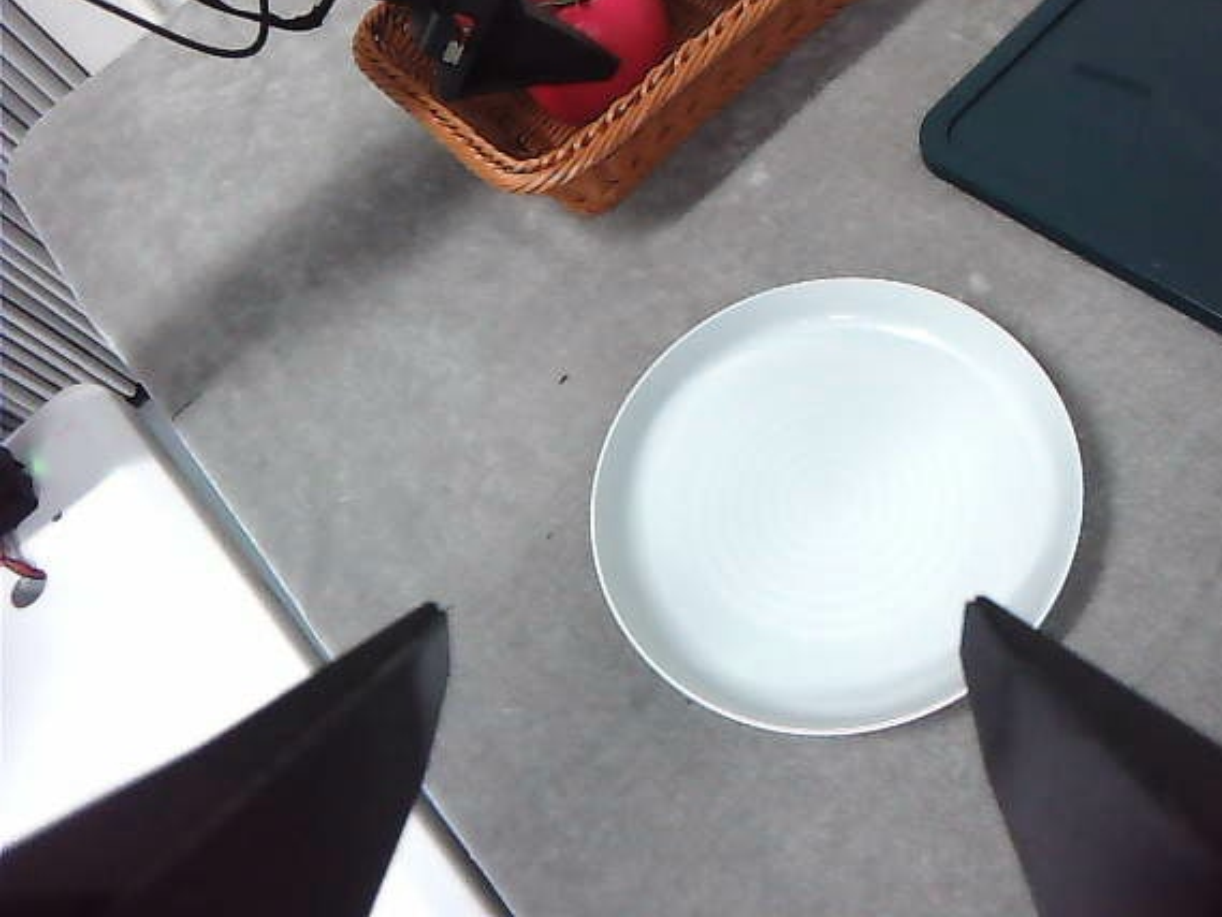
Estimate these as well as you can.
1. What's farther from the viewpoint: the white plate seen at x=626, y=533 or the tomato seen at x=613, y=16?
The tomato
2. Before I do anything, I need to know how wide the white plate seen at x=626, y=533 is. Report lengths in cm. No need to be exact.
About 18 cm
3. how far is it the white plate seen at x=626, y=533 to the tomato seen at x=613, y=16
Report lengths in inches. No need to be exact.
About 10 in
